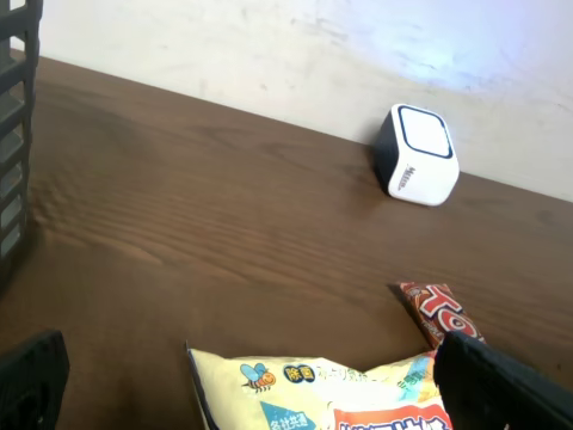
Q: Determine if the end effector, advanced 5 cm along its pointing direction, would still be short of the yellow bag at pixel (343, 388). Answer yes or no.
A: Yes.
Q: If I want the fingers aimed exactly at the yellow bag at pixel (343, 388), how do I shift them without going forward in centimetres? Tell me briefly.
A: Just 5.5 cm to the right and 11.4 cm down.
